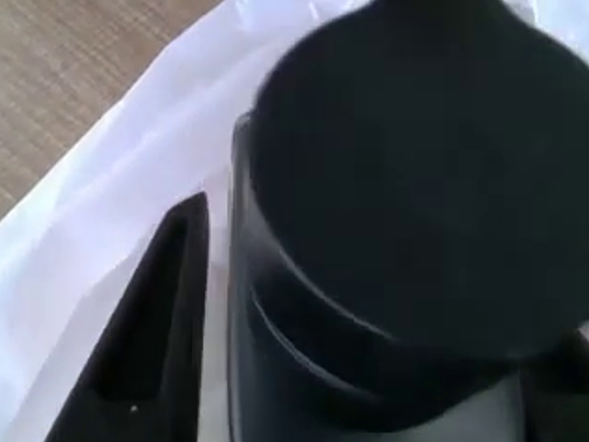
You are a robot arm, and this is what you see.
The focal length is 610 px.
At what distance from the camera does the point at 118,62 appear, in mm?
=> Close to 208 millimetres.
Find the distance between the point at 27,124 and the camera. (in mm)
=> The depth is 194 millimetres.
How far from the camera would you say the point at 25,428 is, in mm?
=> The point at 25,428 sits about 128 millimetres away.
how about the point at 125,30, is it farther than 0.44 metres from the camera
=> No.
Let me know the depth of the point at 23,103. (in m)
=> Roughly 0.197 metres from the viewpoint.
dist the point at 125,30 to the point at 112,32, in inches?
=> approx 0.2 inches
